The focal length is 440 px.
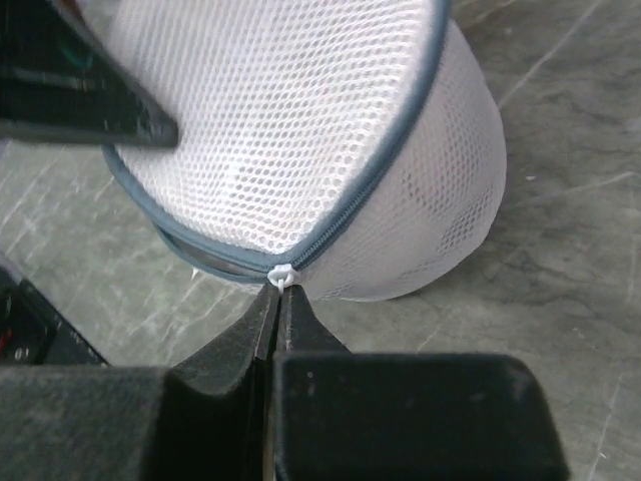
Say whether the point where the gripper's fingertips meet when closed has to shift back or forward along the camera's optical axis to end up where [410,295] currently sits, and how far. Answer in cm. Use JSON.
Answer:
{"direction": "forward", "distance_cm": 11.4}

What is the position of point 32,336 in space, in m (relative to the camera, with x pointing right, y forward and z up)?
(-0.295, 0.429, -0.098)

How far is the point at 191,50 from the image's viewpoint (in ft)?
0.598

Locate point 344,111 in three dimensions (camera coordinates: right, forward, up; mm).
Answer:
(7, 141, 42)

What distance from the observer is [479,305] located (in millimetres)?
243

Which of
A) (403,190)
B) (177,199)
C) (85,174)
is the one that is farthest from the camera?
(85,174)

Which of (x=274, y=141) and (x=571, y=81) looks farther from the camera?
(x=571, y=81)

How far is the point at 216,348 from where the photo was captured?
8.8cm

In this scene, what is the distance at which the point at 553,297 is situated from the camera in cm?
22.7

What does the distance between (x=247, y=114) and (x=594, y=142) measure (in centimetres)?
19.3

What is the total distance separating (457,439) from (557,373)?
21.9 centimetres

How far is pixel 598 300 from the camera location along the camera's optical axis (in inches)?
8.55

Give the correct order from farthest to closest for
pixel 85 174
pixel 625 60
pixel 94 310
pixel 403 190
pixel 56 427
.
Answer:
pixel 85 174 > pixel 94 310 > pixel 625 60 > pixel 403 190 > pixel 56 427

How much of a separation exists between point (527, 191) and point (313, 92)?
0.157 meters

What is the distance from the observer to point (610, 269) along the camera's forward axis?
0.718ft

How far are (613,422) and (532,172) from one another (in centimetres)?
13.1

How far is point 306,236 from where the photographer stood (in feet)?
0.446

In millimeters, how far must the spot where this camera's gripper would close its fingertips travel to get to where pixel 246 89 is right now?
80

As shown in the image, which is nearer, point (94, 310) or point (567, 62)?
point (567, 62)

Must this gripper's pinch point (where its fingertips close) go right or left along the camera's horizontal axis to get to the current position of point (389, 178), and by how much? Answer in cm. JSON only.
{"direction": "right", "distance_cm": 3.4}

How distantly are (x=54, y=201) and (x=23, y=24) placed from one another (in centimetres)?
39.6

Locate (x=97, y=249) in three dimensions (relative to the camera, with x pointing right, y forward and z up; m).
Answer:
(-0.231, 0.437, -0.009)

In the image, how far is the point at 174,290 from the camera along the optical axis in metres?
0.362

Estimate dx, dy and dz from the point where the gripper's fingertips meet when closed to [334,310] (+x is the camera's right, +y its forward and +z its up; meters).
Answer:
(0.021, 0.135, -0.027)

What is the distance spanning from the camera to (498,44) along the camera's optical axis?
0.288m

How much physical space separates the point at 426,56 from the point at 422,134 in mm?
23

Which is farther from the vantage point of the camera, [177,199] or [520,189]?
[520,189]
